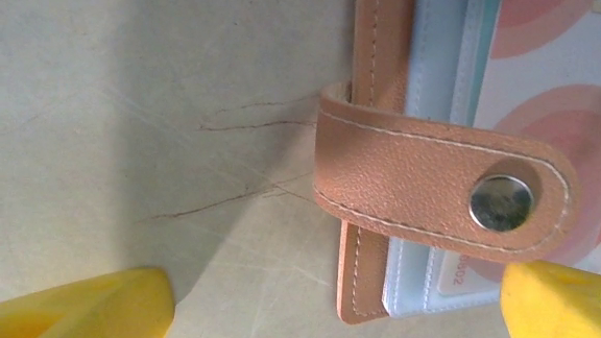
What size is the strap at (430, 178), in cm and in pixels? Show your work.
True span ≈ 4.4 cm
Endpoints: (316, 144), (574, 222)
Span in the image = √((574 - 316)² + (222 - 144)²) = 270 px
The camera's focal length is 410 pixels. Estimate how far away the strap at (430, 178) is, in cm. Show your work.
Depth = focal length · true span / span in the image = 410 · 4.4 / 270 = 6.7 cm
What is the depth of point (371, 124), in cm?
6.9
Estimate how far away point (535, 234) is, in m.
0.06
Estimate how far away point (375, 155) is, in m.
0.07
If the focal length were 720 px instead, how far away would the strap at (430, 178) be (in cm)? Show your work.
Depth = focal length · true span / span in the image = 720 · 4.4 / 270 = 11.7 cm
